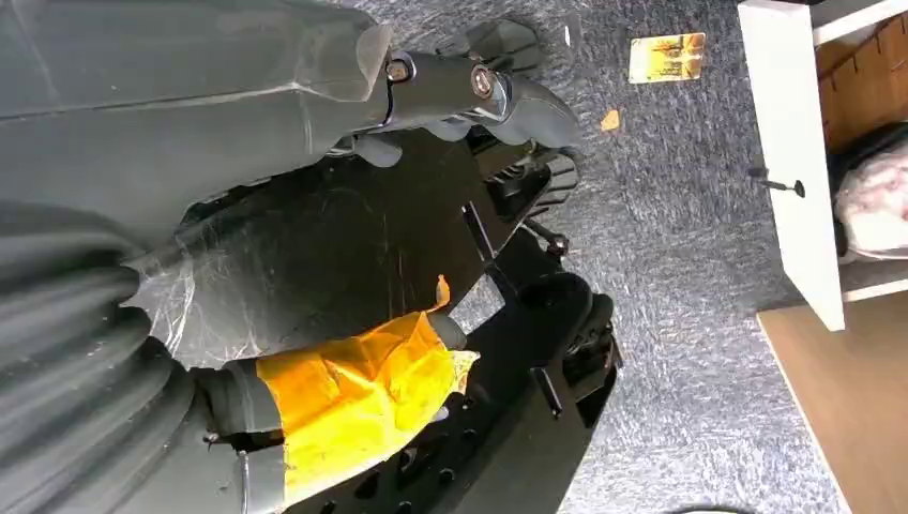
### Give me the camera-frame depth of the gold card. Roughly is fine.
About 49 centimetres

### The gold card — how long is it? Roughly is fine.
About 7 centimetres

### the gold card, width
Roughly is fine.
About 5 centimetres

